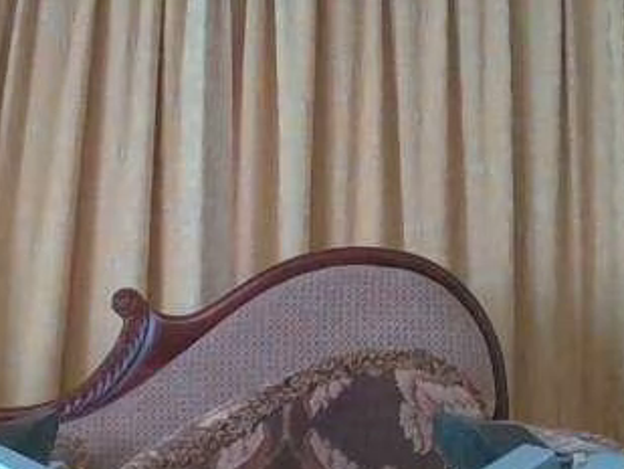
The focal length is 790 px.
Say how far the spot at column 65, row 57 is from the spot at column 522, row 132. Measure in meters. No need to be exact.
Around 1.35m.
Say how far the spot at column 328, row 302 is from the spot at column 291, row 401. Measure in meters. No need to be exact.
Around 0.31m.
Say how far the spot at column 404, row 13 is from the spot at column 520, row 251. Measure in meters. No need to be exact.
Around 0.78m.
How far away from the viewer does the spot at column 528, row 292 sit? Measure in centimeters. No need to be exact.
Around 235cm.
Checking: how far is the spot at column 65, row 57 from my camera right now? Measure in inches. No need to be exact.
Around 88in.
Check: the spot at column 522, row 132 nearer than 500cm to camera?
Yes.
